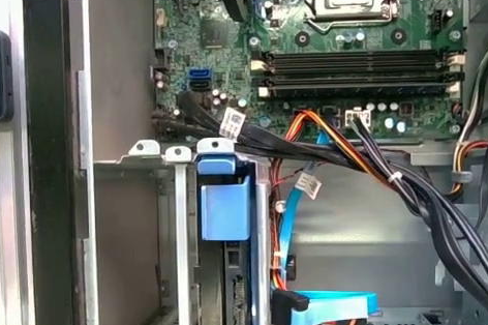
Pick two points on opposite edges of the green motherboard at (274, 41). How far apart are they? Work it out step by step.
Physical size: about 24.4 cm
Endpoints: (155, 41), (463, 41)
Size in the image = 463 - 155 = 308 px
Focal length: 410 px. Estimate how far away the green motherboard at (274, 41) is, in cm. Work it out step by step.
Depth = focal length * physical size / size in the image = 410 * 24.4 / 308 = 32.5 cm
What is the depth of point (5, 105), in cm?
34.6
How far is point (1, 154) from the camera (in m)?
0.363
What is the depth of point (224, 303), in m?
0.202
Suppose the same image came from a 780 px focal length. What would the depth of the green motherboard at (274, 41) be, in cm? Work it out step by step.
Depth = focal length * physical size / size in the image = 780 * 24.4 / 308 = 61.8 cm
